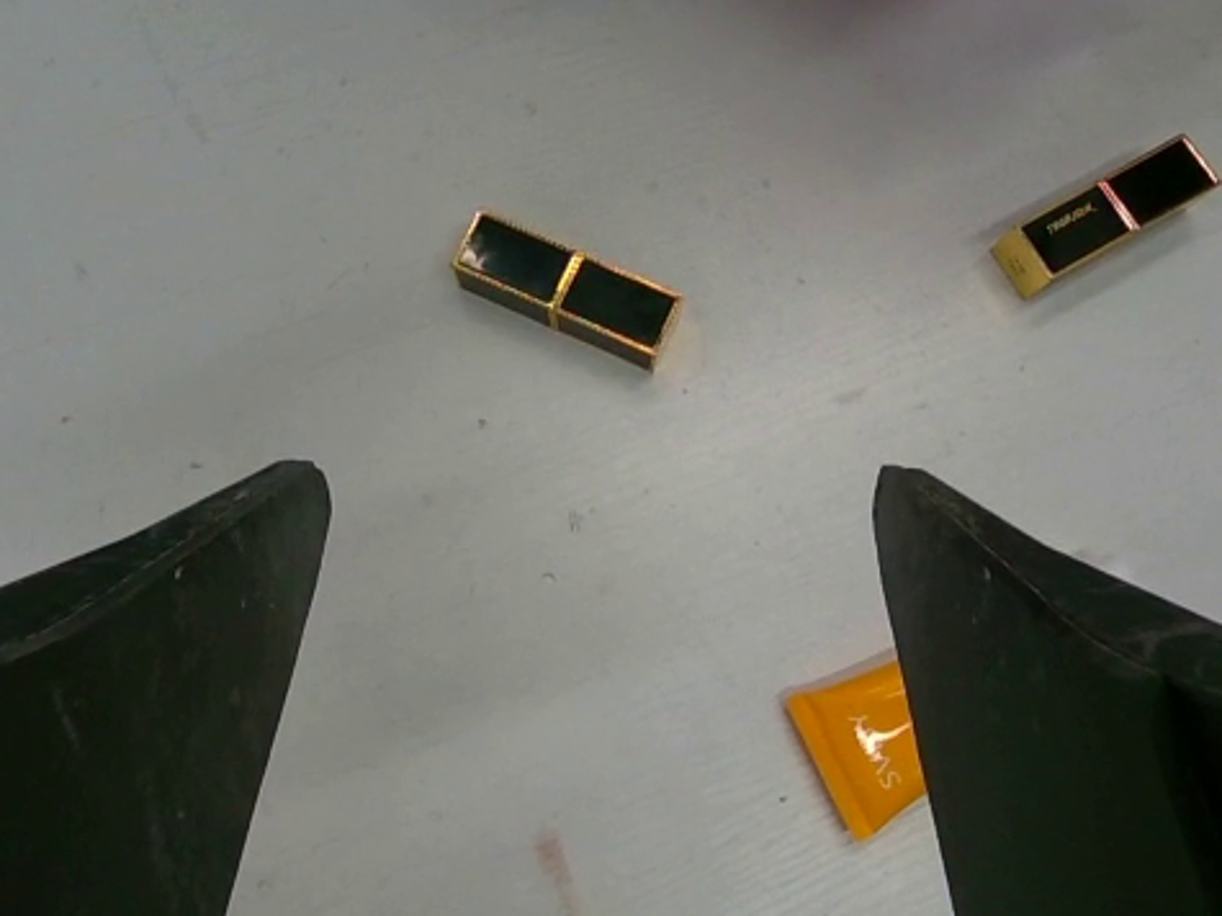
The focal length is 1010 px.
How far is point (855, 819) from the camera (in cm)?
30.2
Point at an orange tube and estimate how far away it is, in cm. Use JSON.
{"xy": [852, 724], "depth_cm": 30.6}
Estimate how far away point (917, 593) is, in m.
0.129
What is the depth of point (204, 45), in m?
0.371
